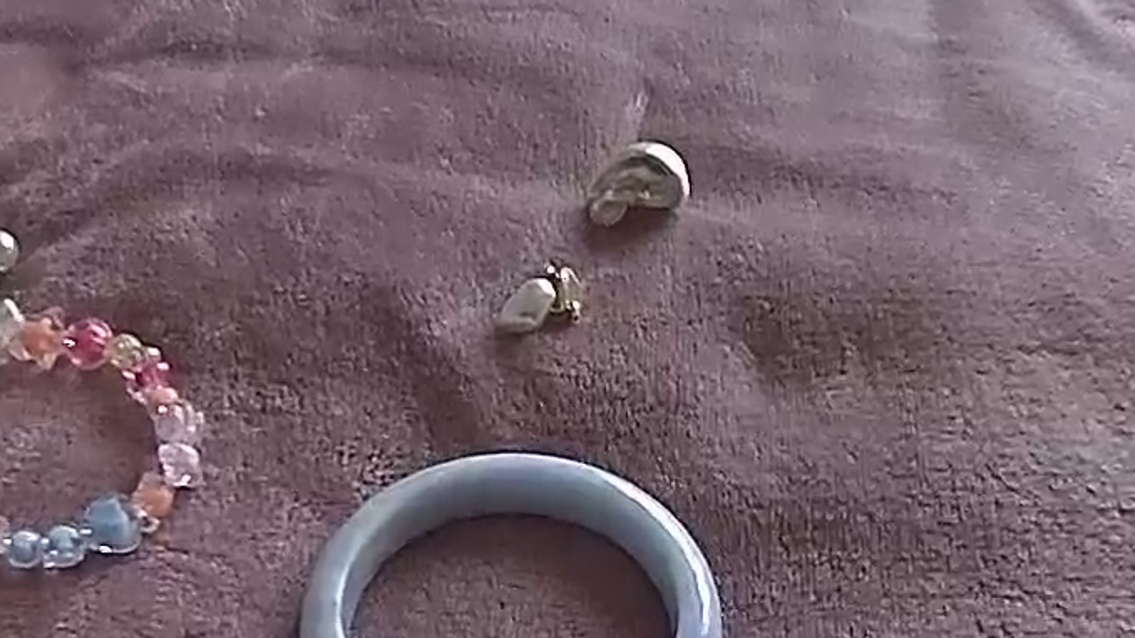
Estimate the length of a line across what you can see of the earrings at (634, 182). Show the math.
Physical size ≈ 2.6 cm
Edges: (589, 192), (689, 172)
Apparent size = √((689 − 589)² + (192 − 172)²) = 102 px
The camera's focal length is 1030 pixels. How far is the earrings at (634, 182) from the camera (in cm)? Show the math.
Depth = focal length × physical size ÷ apparent size = 1030 × 2.6 ÷ 102 = 26.3 cm
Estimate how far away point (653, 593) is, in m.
0.184
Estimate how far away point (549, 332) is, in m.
0.225
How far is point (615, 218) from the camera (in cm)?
25.4
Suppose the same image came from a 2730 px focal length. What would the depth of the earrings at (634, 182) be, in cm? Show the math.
Depth = focal length × physical size ÷ apparent size = 2730 × 2.6 ÷ 102 = 69.6 cm
